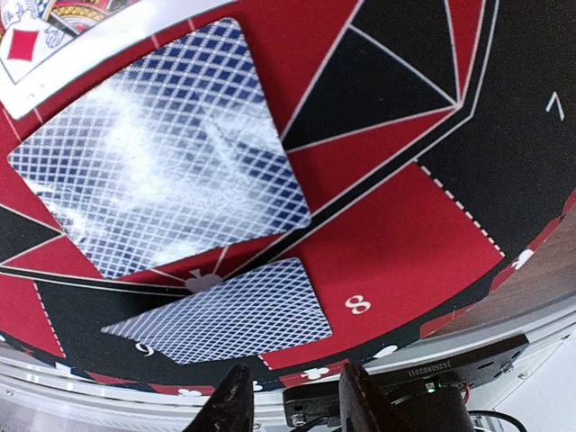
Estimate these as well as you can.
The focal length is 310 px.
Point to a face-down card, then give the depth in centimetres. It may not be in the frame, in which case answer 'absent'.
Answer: (229,310), 11.6 cm
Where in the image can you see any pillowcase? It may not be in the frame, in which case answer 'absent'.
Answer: absent
